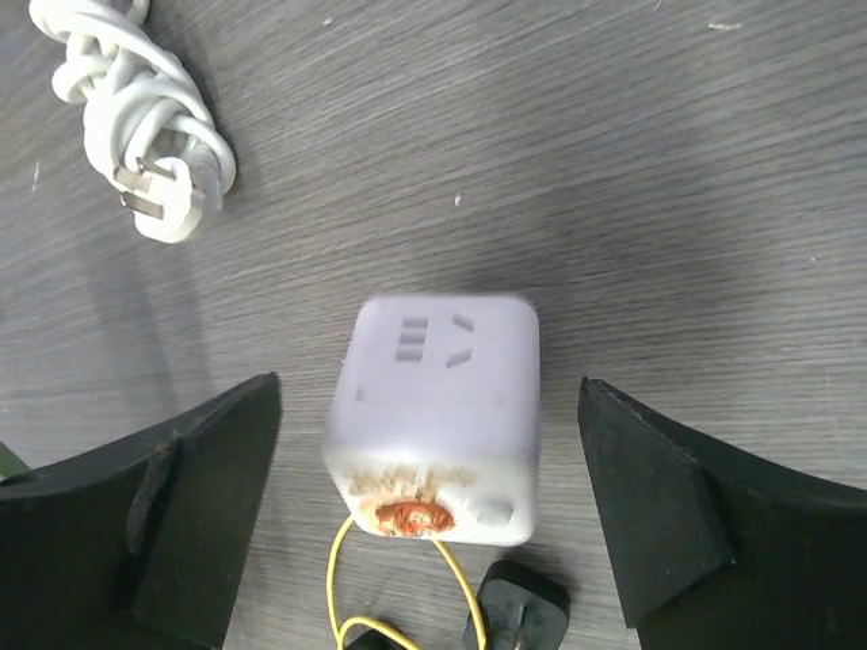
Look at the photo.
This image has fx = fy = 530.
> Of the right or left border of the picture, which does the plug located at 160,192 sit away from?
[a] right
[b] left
a
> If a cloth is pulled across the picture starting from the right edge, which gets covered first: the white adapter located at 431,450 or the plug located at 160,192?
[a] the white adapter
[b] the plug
a
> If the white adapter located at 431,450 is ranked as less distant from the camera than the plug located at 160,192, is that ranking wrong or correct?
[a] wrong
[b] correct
b
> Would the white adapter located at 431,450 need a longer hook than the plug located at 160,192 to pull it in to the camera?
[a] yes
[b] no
b
